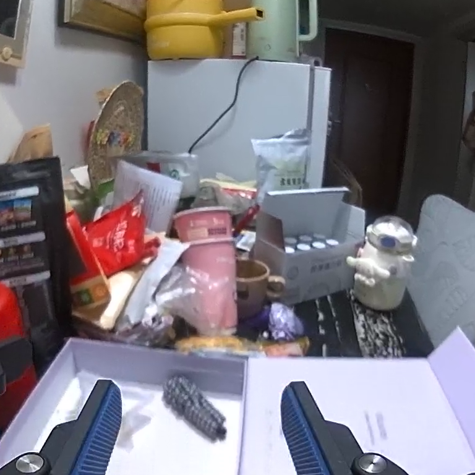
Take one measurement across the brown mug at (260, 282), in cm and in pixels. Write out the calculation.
Physical size: about 8.1 cm
Edges: (260, 261), (260, 309)
Size in pixels = 309 - 261 = 48 px
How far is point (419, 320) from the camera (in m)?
0.623
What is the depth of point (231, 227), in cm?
53.5
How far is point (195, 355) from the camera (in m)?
0.440
